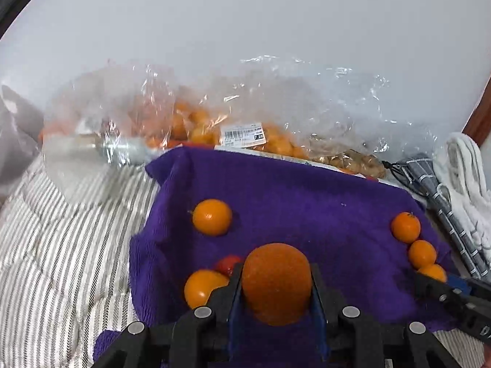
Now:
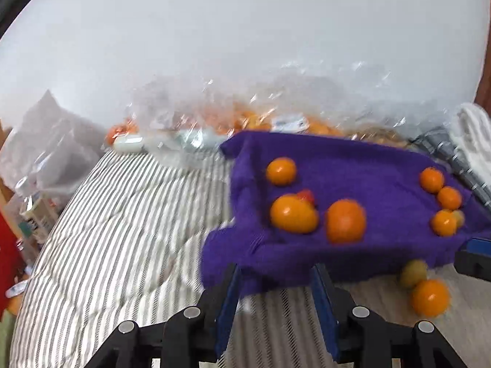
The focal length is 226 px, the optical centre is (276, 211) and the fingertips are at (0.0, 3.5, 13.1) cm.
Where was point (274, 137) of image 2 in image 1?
[217, 157]
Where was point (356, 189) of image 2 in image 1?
[310, 240]
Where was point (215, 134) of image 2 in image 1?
[146, 148]
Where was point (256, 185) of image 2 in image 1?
[166, 251]
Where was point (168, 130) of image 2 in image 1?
[96, 137]
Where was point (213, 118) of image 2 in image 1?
[147, 124]
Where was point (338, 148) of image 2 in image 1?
[296, 179]
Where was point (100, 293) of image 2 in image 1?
[20, 356]
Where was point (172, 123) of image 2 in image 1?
[100, 128]
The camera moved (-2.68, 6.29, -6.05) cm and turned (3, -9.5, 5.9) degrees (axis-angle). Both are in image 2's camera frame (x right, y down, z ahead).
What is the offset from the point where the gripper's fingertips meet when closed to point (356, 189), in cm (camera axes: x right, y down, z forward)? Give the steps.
In image 1: (310, 240)
Lens distortion: small
Corrected for the turn = (310, 240) rotated by (-3, 9.5, -5.9) degrees = (354, 248)
Parallax in y = 248 - 189 = 59 px
Pixels from centre = 248 - 211 = 37 px
Depth = (focal length × move down - pixels from centre × move ahead) / parallax = (226 × 6.29 - 37 × (-6.05)) / 59 = (1421.54 - (-223.85)) / 59 = 1645.39 / 59 = 27.9 cm
Right of the camera ≈ 10.3 cm
Down from the camera ≈ -2.9 cm
Offset = (right, down, depth) - fingertips = (10.3, -2.9, 27.9) - (0.0, 3.5, 13.1) = (10.3, -6.4, 14.8) cm
If I closed now, would that point be between the fingertips? no
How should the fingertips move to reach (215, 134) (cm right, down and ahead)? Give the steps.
In image 1: (146, 148)
Lens distortion: noticeable, but triangulation still works here
Corrected for the turn = (146, 148) rotated by (-3, 9.5, -5.9) degrees = (188, 175)
Parallax in y = 175 - 134 = 41 px
Pixels from centre = 175 - 211 = -36 px
Depth = (focal length × move down - pixels from centre × move ahead) / parallax = (226 × 6.29 - (-36) × (-6.05)) / 41 = (1421.54 - 217.8) / 41 = 1203.74 / 41 = 29.4 cm
Right of the camera ≈ -8.5 cm
Down from the camera ≈ -10.7 cm
Offset = (right, down, depth) - fingertips = (-8.5, -10.7, 29.4) - (0.0, 3.5, 13.1) = (-8.5, -14.2, 16.3) cm
If I closed now, would that point be between the fingertips? no
